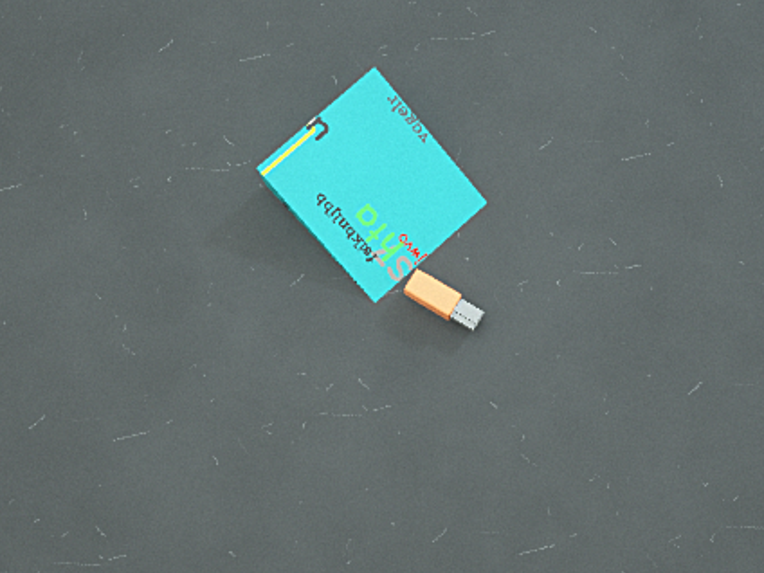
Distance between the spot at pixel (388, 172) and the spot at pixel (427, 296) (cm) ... 7.5
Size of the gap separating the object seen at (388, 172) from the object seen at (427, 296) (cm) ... 0.5
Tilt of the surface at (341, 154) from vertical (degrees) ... 73
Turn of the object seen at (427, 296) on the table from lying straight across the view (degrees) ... 32
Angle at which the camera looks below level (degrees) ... 76
